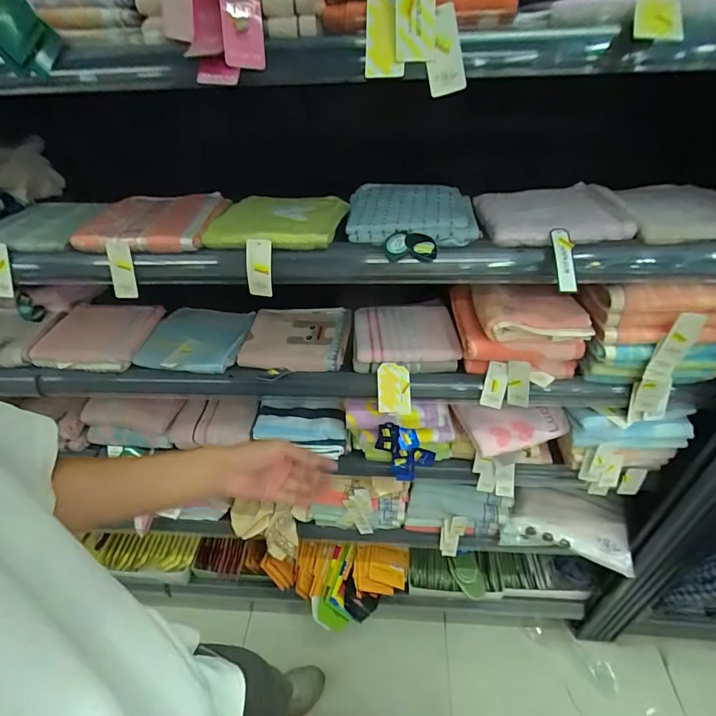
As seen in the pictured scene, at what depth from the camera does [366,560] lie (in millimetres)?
1228

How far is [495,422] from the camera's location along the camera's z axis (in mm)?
802

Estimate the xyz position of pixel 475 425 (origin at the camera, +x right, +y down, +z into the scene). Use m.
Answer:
(0.226, 0.129, 0.800)

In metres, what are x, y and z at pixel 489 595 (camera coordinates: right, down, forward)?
(0.384, 0.693, 1.216)

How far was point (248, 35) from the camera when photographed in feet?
1.24

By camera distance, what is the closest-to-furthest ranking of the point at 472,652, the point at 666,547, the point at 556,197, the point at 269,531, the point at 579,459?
the point at 556,197 → the point at 579,459 → the point at 666,547 → the point at 269,531 → the point at 472,652

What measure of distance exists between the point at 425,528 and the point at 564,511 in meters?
0.34

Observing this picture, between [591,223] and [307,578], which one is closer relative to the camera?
[591,223]

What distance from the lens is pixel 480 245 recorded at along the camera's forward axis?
1.834ft

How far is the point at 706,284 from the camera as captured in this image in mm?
558

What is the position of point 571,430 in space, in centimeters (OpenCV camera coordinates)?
(39.8, 13.4, 77.7)

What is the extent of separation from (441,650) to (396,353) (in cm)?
108.9

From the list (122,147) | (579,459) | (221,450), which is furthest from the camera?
(579,459)

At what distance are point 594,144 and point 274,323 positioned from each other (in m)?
0.63

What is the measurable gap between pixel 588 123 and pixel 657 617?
4.216ft

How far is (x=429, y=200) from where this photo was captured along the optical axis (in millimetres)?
645

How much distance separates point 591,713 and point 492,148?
1.49 metres

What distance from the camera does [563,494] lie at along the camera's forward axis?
1053 millimetres

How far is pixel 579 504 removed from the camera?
1.04m

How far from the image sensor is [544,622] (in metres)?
1.32

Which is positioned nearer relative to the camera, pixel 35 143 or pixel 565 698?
pixel 35 143

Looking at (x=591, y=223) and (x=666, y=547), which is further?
(x=666, y=547)

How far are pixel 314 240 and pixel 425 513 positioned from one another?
777 mm
